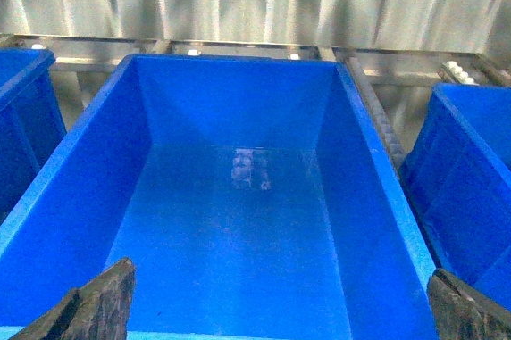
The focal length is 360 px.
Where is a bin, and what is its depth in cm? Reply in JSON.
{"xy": [239, 176], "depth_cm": 64.0}
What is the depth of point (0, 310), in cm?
27.2
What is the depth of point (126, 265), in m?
0.101
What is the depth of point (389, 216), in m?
0.334
